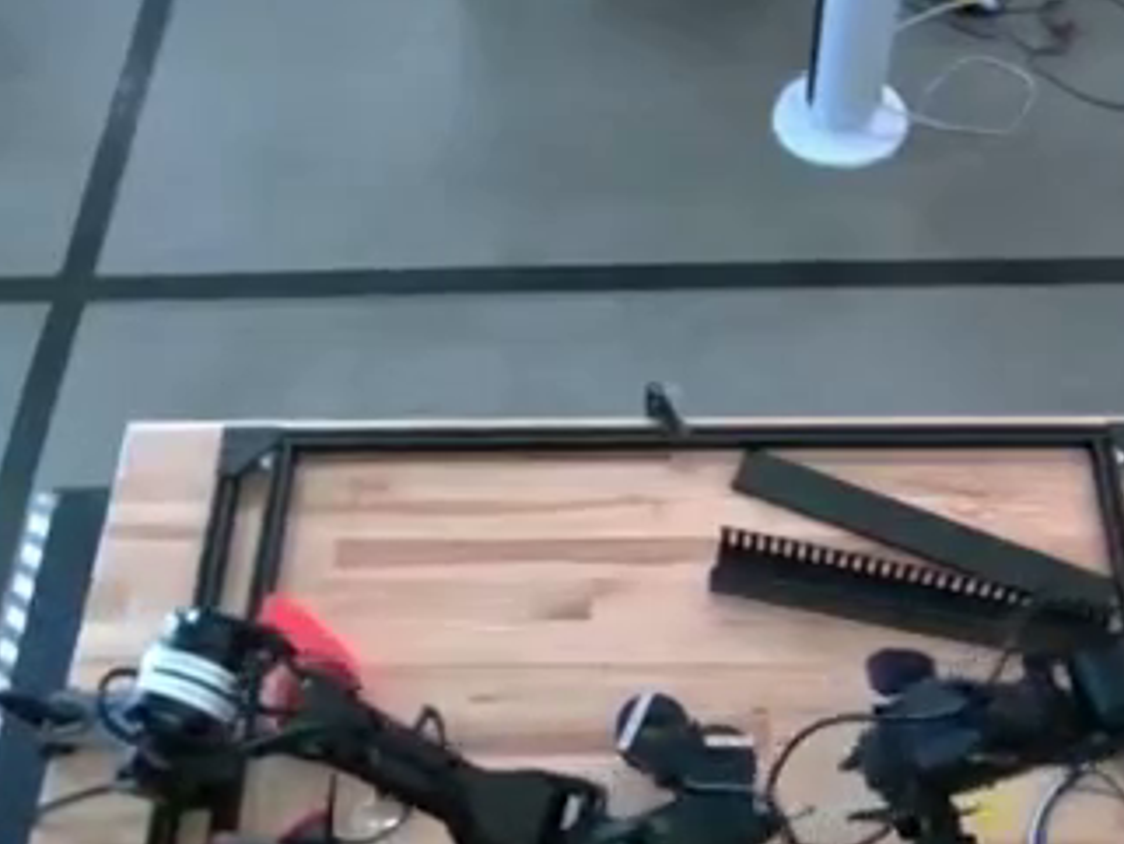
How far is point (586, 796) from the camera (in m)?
0.827
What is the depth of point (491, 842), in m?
0.769
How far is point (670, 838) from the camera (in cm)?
77.0
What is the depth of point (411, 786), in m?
0.731
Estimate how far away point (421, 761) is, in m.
0.738
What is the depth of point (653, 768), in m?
0.938
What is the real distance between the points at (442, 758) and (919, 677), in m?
0.373
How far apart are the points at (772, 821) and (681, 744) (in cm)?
10.8
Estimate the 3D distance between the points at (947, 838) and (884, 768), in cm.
8.4
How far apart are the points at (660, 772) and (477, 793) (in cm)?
20.4
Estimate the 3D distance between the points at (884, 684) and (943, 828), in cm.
11.7
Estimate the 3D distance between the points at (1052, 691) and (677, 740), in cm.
30.7
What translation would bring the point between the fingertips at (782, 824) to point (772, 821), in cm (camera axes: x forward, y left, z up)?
-1.3, 1.0, 0.6
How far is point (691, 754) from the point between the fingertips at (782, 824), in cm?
11.4
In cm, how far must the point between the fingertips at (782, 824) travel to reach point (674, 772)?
11.5
